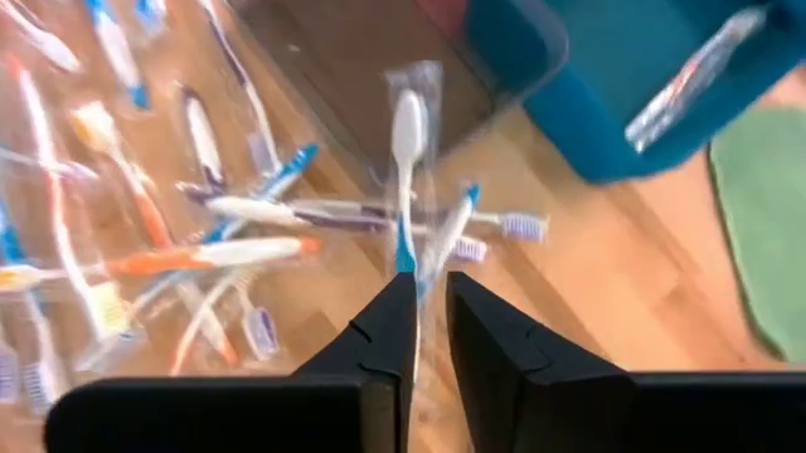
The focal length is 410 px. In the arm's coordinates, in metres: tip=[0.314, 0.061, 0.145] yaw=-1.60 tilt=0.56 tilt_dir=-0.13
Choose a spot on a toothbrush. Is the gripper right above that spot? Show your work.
Toothbrush: at (45, 42)
Spot straight below the gripper: (401, 301)
Offset right in the picture ≈ -0.228 m
Offset up in the picture ≈ 0.157 m
Picture right, in the arm's axes = (cos(yaw), sin(yaw)) = (cos(-1.60), sin(-1.60)) = (-0.029, -1.000)
Picture up, in the arm's axes = (-sin(yaw), cos(yaw)) = (1.000, -0.029)
Move = offset right × picture right + offset up × picture up = -0.228 × (-0.029, -1.000) + 0.157 × (1.000, -0.029) = (0.164, 0.223) m
Target = tip + move = (0.314, 0.061) + (0.164, 0.223) = (0.478, 0.284) m
Length of the move = √(0.164² + 0.223²) = 0.277 m
Lined up (within 0.02 m)? 0.277 ≥ 0.02, so no
